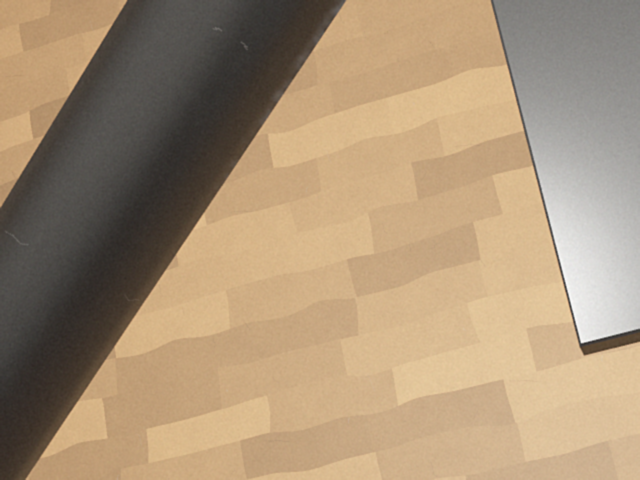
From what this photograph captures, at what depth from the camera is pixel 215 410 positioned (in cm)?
162.2

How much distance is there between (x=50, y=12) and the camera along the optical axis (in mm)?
1905

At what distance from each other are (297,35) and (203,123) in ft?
0.100

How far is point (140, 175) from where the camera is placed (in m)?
0.301

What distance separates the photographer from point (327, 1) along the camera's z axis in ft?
0.969

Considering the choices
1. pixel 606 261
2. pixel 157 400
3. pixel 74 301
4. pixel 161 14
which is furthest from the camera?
pixel 157 400

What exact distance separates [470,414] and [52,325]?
1.242 m

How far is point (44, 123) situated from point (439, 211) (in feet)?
2.032

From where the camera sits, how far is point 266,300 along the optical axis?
1647 mm

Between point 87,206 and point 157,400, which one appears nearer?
point 87,206

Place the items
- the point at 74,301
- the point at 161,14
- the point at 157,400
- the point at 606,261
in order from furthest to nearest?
the point at 157,400, the point at 606,261, the point at 74,301, the point at 161,14

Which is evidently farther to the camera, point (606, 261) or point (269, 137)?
point (269, 137)

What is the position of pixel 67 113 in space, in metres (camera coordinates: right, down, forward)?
(-0.062, -0.031, 0.309)

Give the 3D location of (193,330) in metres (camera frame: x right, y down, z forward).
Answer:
(-0.168, 0.120, 1.667)

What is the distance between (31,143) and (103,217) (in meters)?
1.587

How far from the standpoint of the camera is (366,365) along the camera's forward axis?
1.577 meters

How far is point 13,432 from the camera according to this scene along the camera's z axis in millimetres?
327

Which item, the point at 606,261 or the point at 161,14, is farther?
the point at 606,261

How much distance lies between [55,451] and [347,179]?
0.531 metres

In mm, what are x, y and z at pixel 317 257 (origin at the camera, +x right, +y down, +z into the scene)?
(-3, 23, 1643)

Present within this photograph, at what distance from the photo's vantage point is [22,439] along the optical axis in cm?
33.1

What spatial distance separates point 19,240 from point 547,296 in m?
1.272

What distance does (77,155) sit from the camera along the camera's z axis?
30.3cm
